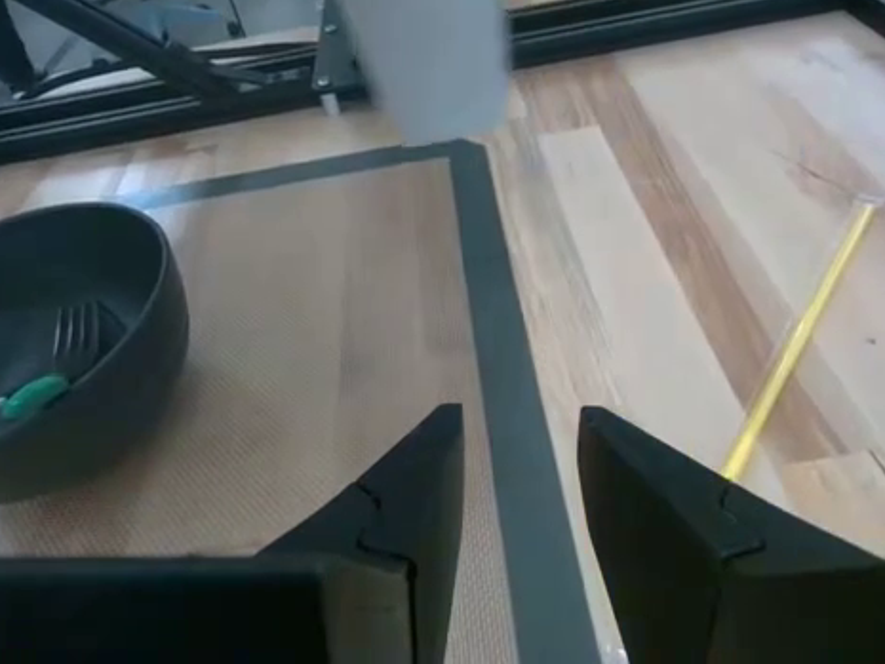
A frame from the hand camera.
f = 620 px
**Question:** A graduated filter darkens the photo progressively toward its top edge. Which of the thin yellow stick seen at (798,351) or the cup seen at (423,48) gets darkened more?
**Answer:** the cup

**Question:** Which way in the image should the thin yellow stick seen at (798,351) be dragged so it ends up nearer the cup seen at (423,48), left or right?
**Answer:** left

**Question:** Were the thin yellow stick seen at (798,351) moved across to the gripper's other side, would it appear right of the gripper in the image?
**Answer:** no

